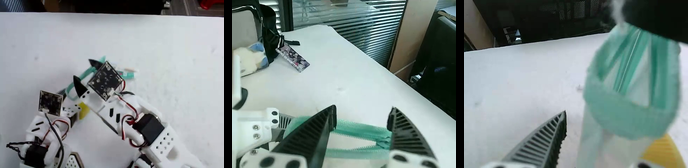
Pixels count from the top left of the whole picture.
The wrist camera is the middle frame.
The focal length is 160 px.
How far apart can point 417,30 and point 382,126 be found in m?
1.090

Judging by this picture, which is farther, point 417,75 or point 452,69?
point 417,75

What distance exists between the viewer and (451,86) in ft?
1.951

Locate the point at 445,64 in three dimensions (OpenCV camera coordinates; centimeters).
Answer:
(36.1, -6.9, 56.2)

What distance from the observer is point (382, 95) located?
482mm

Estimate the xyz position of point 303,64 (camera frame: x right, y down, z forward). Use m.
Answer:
(-0.127, -0.062, 0.507)

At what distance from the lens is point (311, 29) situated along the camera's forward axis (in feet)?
2.327

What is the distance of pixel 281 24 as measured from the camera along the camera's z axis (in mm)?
654

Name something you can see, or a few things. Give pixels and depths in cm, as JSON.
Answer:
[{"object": "pouch", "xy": [350, 127], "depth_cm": 14.3}]

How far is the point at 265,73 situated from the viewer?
46.8cm

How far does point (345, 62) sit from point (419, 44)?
3.609 feet

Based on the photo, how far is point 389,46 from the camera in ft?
4.280

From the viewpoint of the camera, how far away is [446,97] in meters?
0.631

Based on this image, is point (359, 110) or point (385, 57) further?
point (385, 57)

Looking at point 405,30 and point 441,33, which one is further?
point 405,30

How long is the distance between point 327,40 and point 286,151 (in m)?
0.618

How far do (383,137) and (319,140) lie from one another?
7.3cm

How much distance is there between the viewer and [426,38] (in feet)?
4.608
